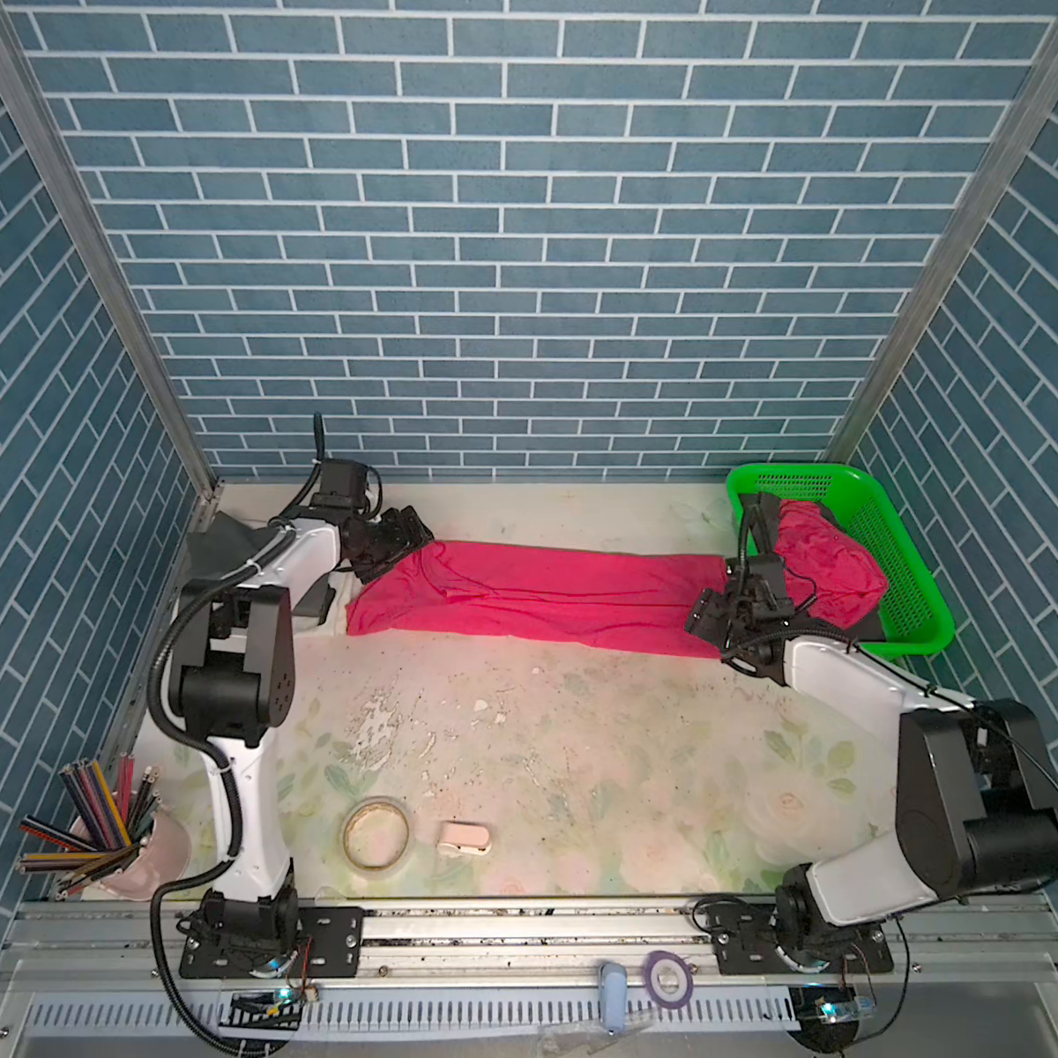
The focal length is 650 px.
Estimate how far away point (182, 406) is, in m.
1.123
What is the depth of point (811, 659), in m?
0.627
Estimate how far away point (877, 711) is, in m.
0.540
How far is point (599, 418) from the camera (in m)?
1.162
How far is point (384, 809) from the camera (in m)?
0.846
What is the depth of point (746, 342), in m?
1.047
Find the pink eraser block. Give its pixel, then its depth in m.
(456, 833), 0.807 m
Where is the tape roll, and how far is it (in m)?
(376, 833), 0.835 m
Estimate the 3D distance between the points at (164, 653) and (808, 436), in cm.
112.6
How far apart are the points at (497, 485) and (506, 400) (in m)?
0.190
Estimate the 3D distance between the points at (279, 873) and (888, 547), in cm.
100.4
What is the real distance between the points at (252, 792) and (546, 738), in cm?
44.0
